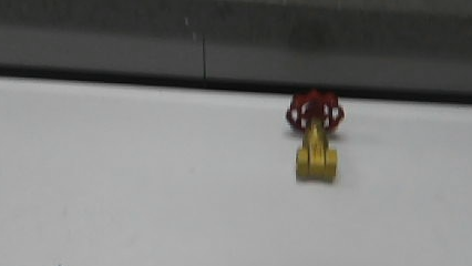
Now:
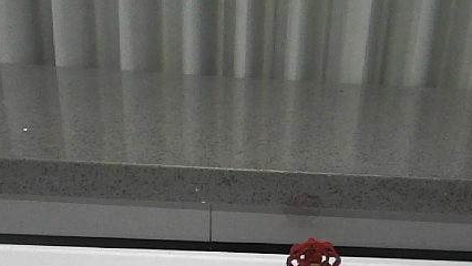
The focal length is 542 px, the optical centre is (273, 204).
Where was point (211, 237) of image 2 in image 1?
[205, 72]
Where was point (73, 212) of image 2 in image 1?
[46, 41]
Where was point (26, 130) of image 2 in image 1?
out of view
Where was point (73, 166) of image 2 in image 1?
out of view
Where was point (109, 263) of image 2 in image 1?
[93, 104]
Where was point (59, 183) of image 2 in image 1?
[23, 9]
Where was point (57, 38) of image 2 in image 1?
out of view
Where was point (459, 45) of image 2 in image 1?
out of view
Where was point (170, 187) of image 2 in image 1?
[153, 18]
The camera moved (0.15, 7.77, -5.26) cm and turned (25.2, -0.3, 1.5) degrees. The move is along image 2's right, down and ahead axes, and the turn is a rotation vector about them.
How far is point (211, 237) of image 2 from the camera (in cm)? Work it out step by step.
Same point in image 1: (205, 72)
Lens distortion: small
With the camera's turn undone = (205, 72) rotated by (-25.2, 0.3, -1.5) degrees = (208, 316)
Disparity in y = 316 − 237 = 79 px
Pixels from centre = 316 − 204 = 112 px
Depth = (focal length × move down − pixels from centre × move ahead) ÷ disparity = (542 × 7.77 − 112 × (-5.26)) ÷ 79 = (4211.34 − (-589.12)) ÷ 79 = 4800.46 ÷ 79 = 60.8 cm
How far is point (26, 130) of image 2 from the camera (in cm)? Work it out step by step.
Same point in image 1: out of view, so can't triangulate
Depth by eye ≈ 64.3 cm
